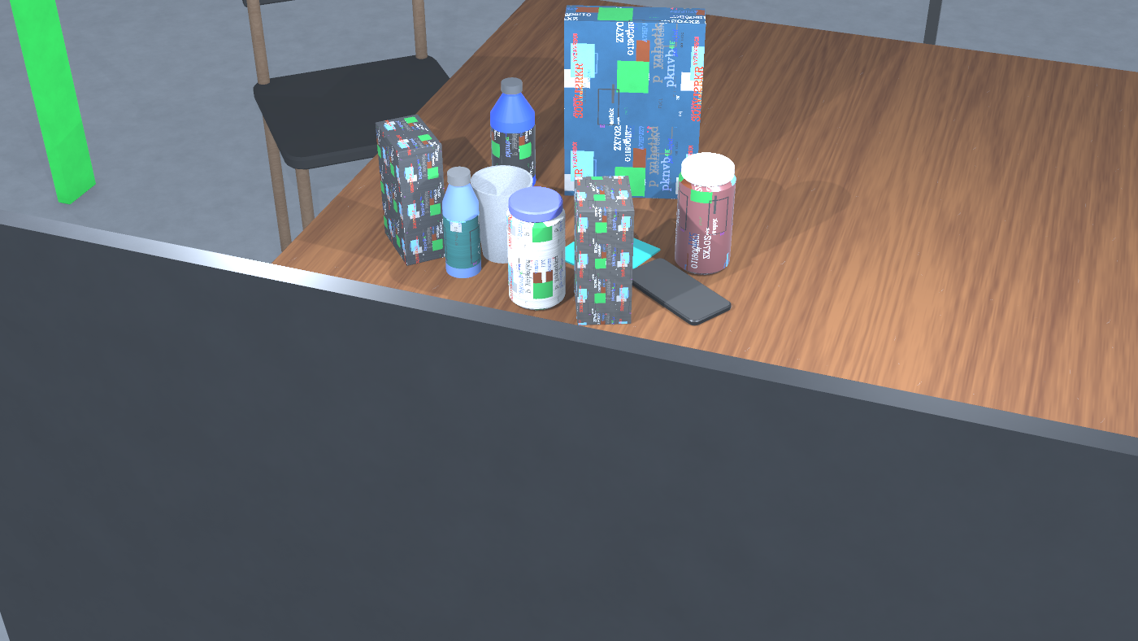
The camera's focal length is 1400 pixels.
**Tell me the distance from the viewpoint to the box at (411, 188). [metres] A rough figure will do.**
1.8 meters.

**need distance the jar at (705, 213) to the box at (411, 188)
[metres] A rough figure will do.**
0.4 meters.

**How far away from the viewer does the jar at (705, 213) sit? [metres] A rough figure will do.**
1.8 meters.

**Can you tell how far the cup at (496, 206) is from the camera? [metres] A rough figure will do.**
1.8 meters.

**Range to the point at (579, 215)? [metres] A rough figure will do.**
1.7 meters.

